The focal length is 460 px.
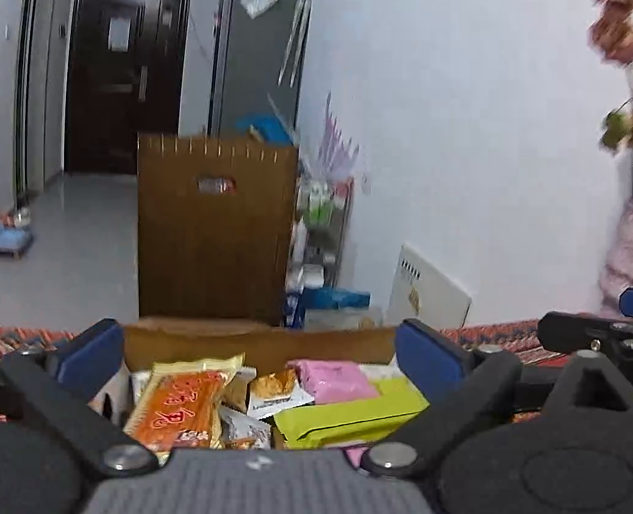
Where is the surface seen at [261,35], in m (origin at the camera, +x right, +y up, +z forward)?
(-0.321, 1.388, 2.619)

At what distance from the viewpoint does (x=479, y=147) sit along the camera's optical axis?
1.170m

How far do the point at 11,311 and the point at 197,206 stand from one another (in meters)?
1.337

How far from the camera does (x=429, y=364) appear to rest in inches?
4.97

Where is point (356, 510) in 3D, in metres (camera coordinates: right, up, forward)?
(0.006, -0.033, 0.053)

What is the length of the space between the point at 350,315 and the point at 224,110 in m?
1.707

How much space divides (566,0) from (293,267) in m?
1.604

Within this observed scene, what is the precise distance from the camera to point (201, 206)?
1.053m

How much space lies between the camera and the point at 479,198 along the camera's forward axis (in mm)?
1179

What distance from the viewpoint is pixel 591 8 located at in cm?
72.1

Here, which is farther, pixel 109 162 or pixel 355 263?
pixel 109 162

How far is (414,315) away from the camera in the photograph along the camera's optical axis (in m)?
1.449

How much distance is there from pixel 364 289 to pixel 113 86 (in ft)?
11.452

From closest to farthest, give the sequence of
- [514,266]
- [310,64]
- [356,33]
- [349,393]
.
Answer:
[349,393] < [514,266] < [356,33] < [310,64]

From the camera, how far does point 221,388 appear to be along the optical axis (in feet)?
1.277

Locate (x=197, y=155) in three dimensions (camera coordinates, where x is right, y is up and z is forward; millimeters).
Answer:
(-282, 240, 1042)

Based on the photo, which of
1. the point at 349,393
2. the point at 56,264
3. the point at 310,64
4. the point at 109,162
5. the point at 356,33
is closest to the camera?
the point at 349,393

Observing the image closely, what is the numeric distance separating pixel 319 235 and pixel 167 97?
2.923 metres

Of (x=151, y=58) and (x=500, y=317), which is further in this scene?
(x=151, y=58)

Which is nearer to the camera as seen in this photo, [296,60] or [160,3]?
[296,60]

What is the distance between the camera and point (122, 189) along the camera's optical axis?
389.0cm

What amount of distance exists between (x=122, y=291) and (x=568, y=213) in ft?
6.540

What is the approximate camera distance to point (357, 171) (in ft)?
6.393
